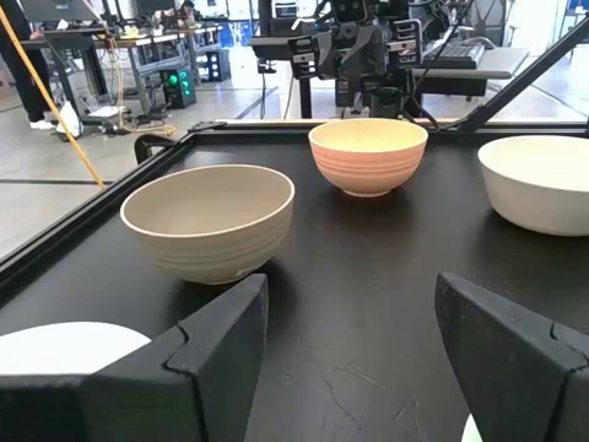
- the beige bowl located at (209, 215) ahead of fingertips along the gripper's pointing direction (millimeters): 304
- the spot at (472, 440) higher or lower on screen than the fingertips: lower
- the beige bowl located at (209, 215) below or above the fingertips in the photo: above
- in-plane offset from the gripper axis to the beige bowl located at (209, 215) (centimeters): left: 12.6 / down: 7.9
